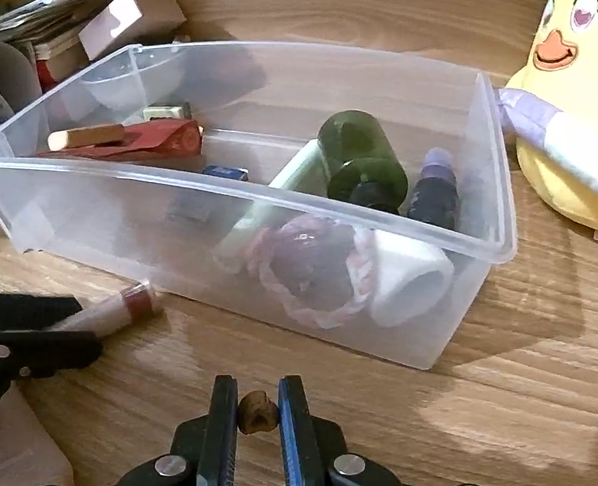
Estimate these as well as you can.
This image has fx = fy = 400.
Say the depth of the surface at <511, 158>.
It's 26.3 cm away.
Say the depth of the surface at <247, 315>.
It's 16.9 cm away.
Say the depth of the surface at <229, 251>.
It's 14.0 cm away.
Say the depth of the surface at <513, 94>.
It's 18.0 cm away.
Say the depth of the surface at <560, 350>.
It's 15.2 cm away.
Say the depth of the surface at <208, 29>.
It's 33.8 cm away.
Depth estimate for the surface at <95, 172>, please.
13.1 cm or so.
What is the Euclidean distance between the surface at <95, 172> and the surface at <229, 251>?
About 5.9 cm.
